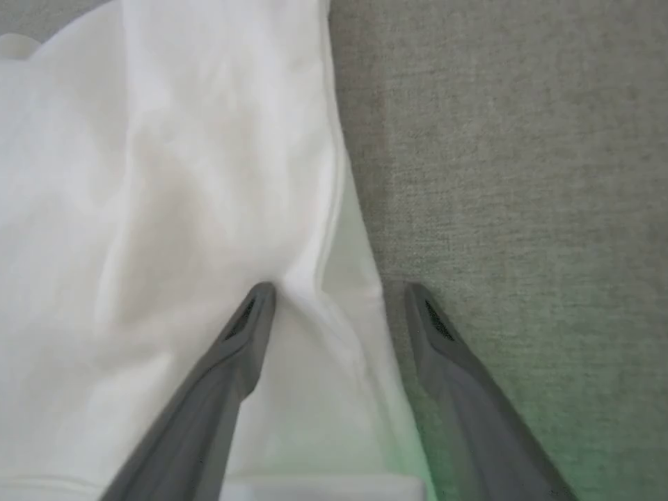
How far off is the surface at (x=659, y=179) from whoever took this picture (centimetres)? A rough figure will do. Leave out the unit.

8

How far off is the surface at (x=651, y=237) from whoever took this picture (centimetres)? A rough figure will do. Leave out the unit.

8

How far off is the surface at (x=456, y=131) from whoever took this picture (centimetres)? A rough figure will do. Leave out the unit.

10

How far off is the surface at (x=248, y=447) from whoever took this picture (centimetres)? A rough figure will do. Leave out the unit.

10

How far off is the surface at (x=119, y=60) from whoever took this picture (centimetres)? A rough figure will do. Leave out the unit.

12

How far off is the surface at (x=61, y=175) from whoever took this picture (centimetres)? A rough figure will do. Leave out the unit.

12

